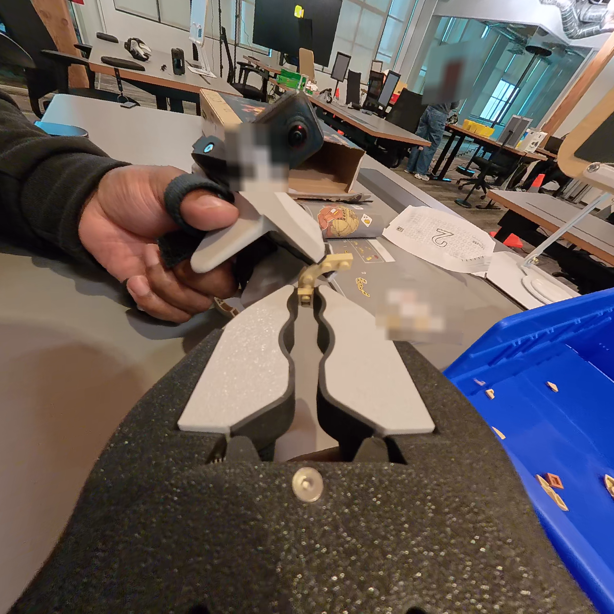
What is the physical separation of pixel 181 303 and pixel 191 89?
1852 millimetres

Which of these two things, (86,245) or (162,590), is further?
(86,245)

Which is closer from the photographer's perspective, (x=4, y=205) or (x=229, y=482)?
(x=229, y=482)

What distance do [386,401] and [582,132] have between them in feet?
1.925

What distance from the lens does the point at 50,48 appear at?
154.9 cm

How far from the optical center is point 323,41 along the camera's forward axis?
4.290 m

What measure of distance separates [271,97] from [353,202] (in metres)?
4.455

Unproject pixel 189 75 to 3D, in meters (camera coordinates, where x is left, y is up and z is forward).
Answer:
(0.741, 1.460, 1.628)

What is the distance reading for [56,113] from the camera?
46.4 centimetres

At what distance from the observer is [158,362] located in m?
0.187

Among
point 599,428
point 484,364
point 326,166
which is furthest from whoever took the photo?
point 326,166

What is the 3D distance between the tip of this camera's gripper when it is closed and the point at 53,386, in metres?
0.169

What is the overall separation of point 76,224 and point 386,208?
481mm

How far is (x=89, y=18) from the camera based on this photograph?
159.31 inches

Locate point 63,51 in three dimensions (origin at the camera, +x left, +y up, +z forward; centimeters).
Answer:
(177.0, 185.8, 187.2)

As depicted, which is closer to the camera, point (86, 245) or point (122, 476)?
point (122, 476)

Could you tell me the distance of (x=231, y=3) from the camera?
4143mm

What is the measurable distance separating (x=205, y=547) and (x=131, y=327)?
20.3 cm

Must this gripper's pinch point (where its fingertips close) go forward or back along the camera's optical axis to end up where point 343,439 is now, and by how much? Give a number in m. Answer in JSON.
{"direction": "back", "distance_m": 0.071}

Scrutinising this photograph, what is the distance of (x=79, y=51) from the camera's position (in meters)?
1.960

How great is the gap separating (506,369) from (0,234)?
465 millimetres

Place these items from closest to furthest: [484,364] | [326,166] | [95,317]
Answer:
[484,364]
[95,317]
[326,166]

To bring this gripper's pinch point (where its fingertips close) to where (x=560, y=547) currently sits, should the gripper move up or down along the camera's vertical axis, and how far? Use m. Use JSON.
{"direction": "down", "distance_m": 0.120}

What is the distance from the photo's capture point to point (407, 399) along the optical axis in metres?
0.071

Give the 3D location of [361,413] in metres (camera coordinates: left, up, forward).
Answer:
(-0.014, -0.028, 0.067)

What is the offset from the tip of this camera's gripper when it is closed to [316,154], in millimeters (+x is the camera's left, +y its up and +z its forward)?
(-22, 361, 485)

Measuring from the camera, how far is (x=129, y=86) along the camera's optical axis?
11.087 ft
